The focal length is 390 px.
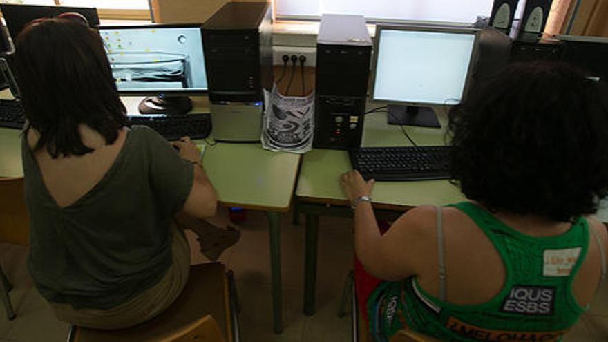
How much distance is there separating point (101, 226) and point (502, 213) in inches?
34.0

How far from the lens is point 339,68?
1.27m

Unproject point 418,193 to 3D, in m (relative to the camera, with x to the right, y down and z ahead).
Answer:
(0.36, 0.07, 1.23)

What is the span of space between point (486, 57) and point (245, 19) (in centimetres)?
94

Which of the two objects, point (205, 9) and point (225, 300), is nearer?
point (225, 300)

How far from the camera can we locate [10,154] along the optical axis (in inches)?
55.5

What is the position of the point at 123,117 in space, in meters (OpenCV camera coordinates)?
(-0.44, -0.13, 0.94)

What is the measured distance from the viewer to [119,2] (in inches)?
91.8

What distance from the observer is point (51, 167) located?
855 mm

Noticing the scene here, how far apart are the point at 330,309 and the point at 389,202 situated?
74 centimetres

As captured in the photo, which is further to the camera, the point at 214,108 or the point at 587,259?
the point at 214,108

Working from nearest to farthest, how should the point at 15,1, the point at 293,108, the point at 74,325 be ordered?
the point at 74,325, the point at 293,108, the point at 15,1

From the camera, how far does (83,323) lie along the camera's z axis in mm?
1010

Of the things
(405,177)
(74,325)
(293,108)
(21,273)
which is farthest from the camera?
(21,273)

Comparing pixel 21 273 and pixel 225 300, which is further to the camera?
pixel 21 273

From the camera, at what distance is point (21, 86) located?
82 centimetres

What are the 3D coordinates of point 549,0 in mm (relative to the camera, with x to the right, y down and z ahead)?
(892, -620, 1399)

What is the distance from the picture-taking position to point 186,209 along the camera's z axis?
101 cm

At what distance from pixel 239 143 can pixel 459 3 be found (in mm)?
1436

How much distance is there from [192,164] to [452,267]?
27.4 inches

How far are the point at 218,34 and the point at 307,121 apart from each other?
17.4 inches

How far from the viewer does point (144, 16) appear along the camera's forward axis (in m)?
2.32

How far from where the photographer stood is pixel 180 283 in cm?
112
